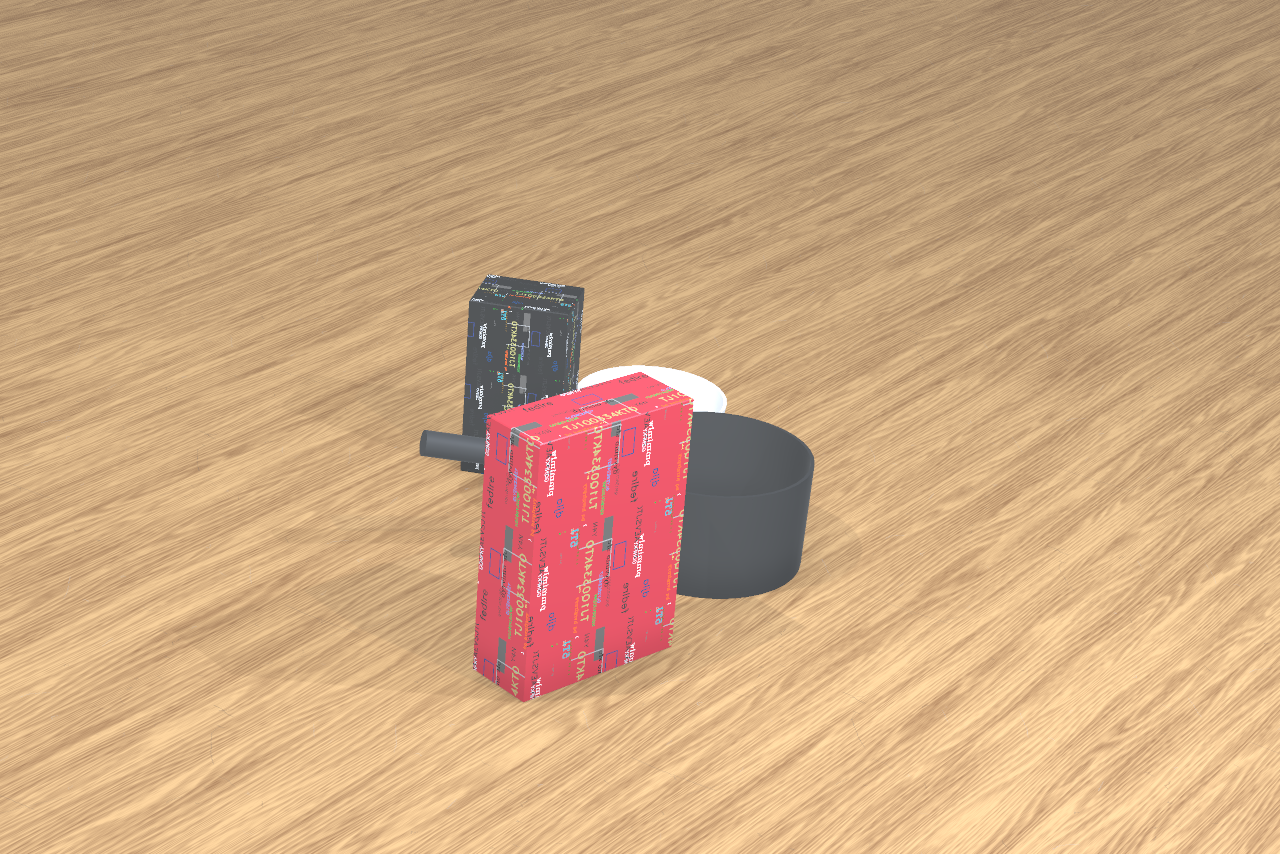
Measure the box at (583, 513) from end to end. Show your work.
True size ~ 23.2 cm
Opposite edges: (574, 682), (591, 385)
Size in pixels = sqrt((591 - 574)**2 + (682 - 385)**2) = 297 px
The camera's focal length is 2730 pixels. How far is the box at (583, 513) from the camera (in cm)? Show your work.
Distance = focal length * true size / size in pixels = 2730 * 23.2 / 297 = 213.3 cm
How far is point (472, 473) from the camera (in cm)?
245.4
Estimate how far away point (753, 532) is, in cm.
225.1
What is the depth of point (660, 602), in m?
2.161
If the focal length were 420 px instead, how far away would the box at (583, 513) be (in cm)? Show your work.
Distance = focal length * true size / size in pixels = 420 * 23.2 / 297 = 32.8 cm
